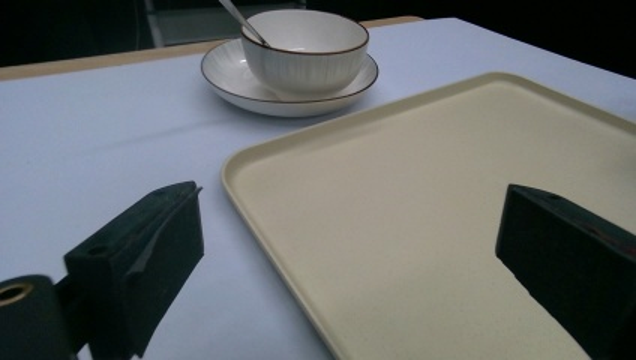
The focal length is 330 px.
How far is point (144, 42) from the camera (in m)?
1.532
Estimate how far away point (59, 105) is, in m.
0.308
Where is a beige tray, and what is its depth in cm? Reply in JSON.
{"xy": [368, 195], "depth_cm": 24.0}
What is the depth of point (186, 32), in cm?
158.2
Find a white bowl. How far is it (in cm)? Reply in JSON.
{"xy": [309, 63], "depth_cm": 25.9}
